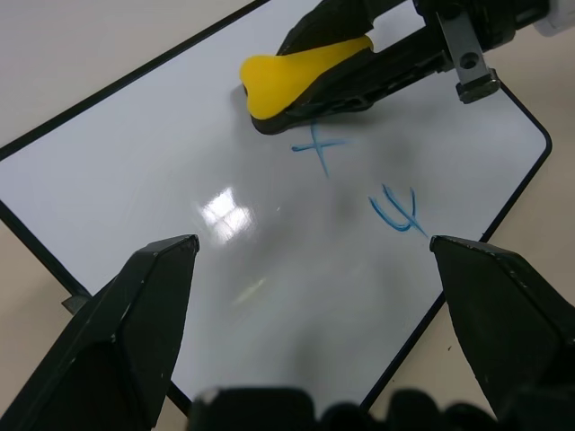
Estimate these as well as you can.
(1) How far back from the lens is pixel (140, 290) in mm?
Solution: 66 mm.
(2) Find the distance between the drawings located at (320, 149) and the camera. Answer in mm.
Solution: 191 mm.
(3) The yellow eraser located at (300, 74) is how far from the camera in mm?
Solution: 171 mm.
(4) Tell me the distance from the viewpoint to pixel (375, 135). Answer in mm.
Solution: 202 mm.
